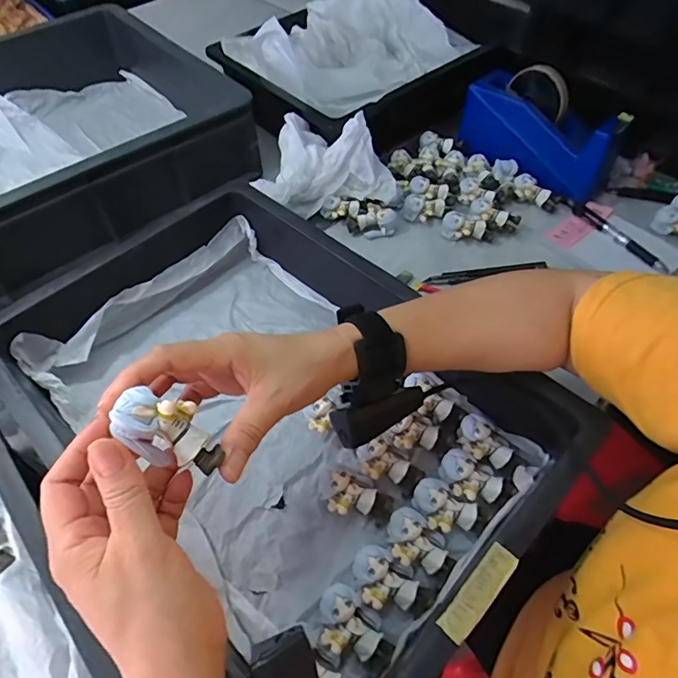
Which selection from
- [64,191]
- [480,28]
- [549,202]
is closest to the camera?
[64,191]

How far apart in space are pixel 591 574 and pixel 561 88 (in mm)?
496

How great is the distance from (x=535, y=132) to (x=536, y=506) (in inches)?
17.54

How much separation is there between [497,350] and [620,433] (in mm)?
106

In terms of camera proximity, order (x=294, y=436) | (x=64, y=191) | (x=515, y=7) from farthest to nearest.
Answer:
(x=515, y=7), (x=64, y=191), (x=294, y=436)

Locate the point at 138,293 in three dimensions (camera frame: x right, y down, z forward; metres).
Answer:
(-0.215, -0.048, 0.517)

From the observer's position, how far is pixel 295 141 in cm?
61.8

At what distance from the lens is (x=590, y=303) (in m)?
0.337

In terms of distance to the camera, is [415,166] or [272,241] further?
[415,166]

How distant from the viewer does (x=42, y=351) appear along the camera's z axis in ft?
1.543

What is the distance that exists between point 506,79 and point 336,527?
1.854ft

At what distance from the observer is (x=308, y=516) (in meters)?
0.409

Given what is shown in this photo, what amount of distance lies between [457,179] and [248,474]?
0.445 meters

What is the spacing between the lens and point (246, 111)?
61.6 centimetres

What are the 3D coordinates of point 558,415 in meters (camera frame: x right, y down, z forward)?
(0.165, 0.057, 0.365)

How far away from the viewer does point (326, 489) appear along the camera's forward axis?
0.422 meters

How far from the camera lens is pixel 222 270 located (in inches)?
23.43

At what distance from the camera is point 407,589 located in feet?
1.166

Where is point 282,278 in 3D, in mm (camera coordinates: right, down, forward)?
(-67, -72, 572)

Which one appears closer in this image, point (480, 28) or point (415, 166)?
point (415, 166)

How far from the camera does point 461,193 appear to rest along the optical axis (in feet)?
2.029

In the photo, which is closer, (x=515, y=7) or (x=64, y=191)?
(x=64, y=191)

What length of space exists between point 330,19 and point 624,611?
2.707 ft
